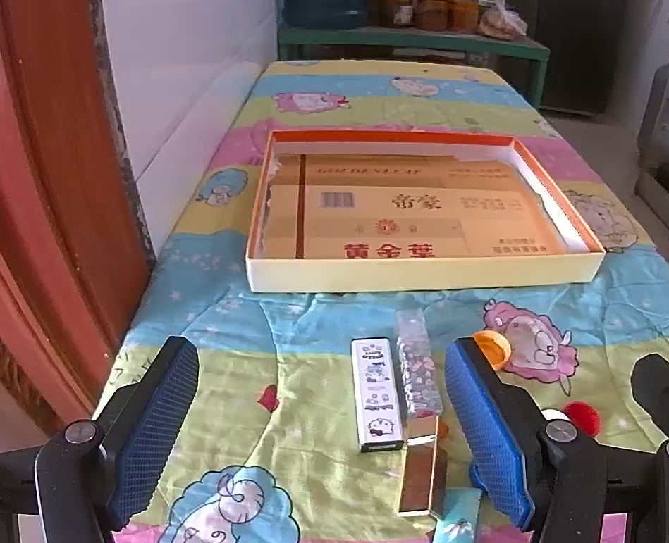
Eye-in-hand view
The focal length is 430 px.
Q1. how far away is the surface at (479, 29) from the camera in this shot
A1. The z-distance from the camera to the surface at (479, 29) is 44.2 inches.

Q2. Camera distance of the surface at (39, 22)?
A2. Looking through the camera, the surface at (39, 22) is about 6.6 inches away.

Q3. What depth does the camera see the slim lighters seen at (376, 394) at?
A3. The slim lighters seen at (376, 394) appear at a camera distance of 10.3 inches.

Q4. How far into the scene is the surface at (406, 367), counting from the camera?
A4. The depth at the surface at (406, 367) is 10.5 inches.

Q5. What's the depth of the surface at (636, 44) in this frame?
A5. Measured from the camera, the surface at (636, 44) is 69.7 inches away.

